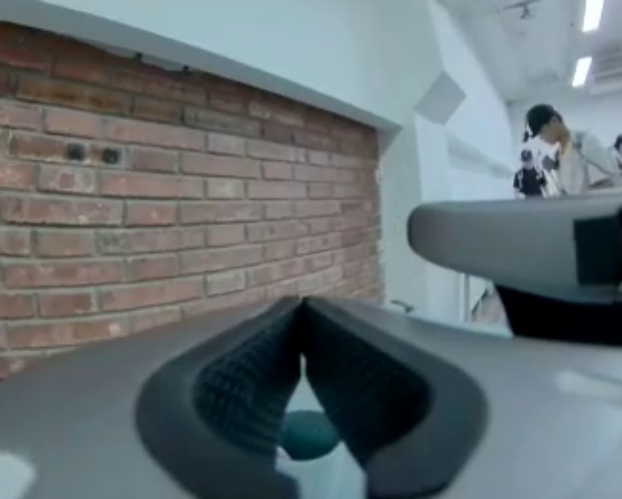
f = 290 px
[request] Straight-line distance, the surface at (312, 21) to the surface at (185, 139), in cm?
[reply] 53.4
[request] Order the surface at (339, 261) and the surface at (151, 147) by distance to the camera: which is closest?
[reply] surface at (151, 147)
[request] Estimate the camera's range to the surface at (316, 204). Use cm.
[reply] 93.7
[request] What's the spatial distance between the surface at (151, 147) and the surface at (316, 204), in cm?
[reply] 54.6
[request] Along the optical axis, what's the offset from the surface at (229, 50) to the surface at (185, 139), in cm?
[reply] 9.2
